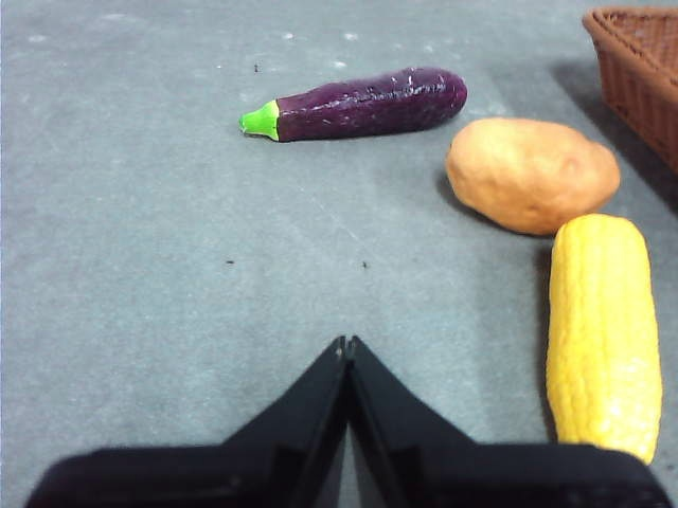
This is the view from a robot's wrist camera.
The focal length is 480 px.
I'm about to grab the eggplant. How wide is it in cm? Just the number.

4.0

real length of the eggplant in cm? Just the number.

17.0

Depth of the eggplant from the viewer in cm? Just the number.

34.1

